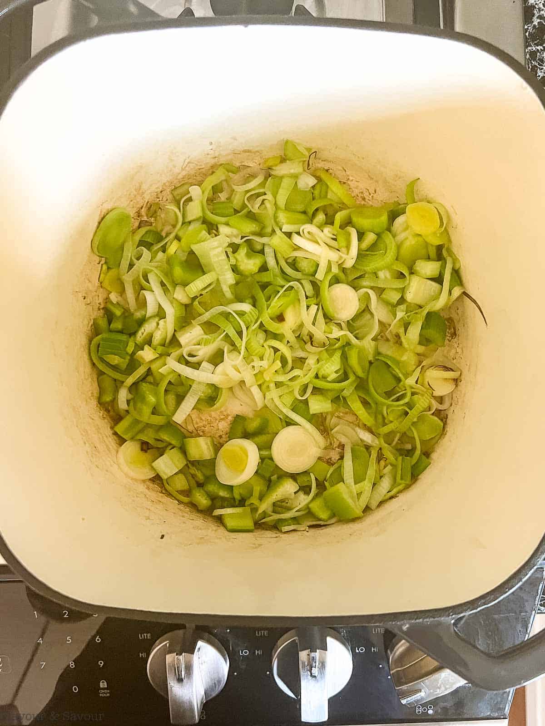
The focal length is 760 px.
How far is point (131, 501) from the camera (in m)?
0.435
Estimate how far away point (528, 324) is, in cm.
40.5
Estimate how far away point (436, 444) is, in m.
0.452
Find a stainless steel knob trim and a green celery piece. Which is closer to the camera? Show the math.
Stainless steel knob trim: pixel (418, 674), depth ~ 40.0 cm
Green celery piece: pixel (112, 236), depth ~ 45.2 cm
Depths: 40.0 < 45.2
Closer: stainless steel knob trim
